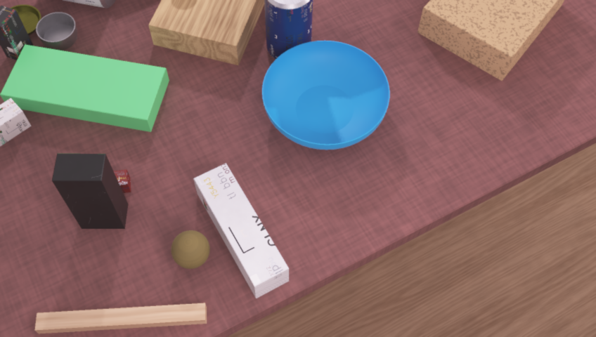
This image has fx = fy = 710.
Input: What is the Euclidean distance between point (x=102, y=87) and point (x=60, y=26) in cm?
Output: Approximately 16.2 cm.
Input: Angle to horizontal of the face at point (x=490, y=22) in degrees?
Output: Approximately 0 deg.
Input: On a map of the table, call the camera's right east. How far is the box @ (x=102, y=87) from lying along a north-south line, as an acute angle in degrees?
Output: Approximately 80 deg.
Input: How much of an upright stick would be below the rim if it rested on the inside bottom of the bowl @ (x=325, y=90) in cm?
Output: Approximately 4.4 cm.
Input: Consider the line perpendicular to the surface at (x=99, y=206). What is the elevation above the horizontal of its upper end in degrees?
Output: Approximately 0 deg.
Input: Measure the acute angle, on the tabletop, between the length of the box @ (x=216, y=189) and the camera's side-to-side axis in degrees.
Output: Approximately 60 deg.
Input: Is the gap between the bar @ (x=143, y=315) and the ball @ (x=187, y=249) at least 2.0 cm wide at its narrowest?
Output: Yes.
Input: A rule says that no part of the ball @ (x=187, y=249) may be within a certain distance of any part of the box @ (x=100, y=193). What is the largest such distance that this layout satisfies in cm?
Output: Approximately 7.3 cm.
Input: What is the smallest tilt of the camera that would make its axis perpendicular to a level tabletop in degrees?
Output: Approximately 29 deg.
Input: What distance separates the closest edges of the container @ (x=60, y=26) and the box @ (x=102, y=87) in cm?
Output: Approximately 1.6 cm.
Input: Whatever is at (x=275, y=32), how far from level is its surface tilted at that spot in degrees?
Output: Approximately 90 deg.
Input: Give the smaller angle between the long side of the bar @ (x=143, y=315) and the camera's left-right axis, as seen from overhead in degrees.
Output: Approximately 4 deg.
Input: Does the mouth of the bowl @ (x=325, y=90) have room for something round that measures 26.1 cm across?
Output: No.
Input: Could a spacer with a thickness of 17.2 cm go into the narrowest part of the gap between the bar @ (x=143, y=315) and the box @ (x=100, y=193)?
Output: No.
